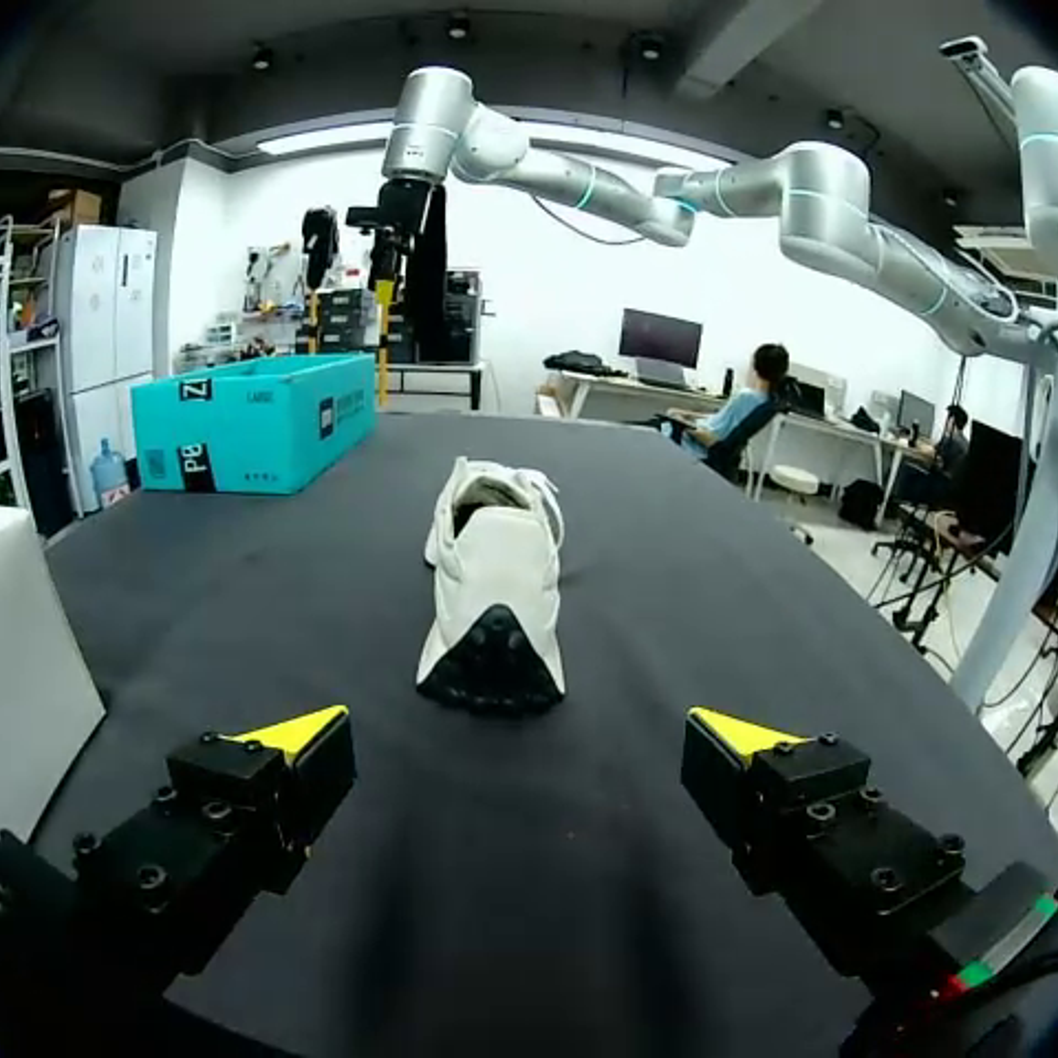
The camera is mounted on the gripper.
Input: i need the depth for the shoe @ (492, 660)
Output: Roughly 243 mm.
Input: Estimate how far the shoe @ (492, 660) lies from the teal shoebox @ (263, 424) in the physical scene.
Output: Roughly 454 mm.
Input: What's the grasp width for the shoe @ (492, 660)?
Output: Roughly 68 mm.
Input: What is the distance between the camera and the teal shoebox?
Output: Roughly 505 mm.
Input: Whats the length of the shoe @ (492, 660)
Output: Roughly 154 mm.
